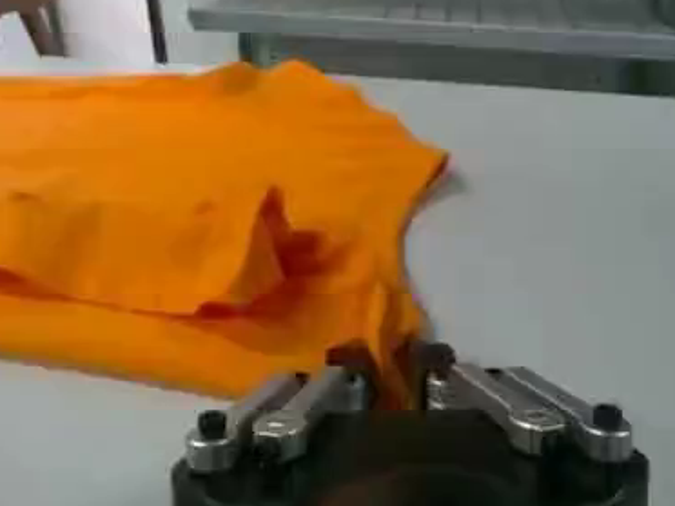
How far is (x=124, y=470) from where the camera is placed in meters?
0.195

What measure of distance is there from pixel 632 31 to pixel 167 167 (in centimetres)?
93.7

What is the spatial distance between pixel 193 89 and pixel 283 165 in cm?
16.7

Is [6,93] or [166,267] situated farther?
[6,93]

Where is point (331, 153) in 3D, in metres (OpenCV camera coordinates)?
(-0.004, -0.067, 0.400)

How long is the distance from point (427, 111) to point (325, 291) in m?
0.256

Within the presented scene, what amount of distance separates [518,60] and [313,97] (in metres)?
0.996

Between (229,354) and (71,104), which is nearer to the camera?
(229,354)

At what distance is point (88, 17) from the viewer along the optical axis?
1.795 metres

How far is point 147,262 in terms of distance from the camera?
0.882 feet

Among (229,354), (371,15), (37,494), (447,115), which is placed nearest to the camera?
(37,494)

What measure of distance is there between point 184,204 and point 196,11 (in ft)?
2.937

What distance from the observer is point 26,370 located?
9.15 inches

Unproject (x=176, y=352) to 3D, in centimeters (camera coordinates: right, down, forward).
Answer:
(-6.1, 3.8, 23.6)

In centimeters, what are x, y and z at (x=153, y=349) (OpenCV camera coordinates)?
(-7.0, 3.7, 23.7)

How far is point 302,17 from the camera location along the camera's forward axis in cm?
107.9

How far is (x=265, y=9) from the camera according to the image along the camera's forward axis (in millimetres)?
1110

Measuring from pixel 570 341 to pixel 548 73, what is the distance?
1252 millimetres

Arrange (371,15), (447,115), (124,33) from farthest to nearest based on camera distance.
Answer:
(124,33), (371,15), (447,115)

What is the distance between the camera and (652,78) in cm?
123.2

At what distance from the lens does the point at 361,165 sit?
1.252 feet

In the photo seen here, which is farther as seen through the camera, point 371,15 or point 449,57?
point 449,57

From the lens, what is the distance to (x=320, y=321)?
25.2 cm
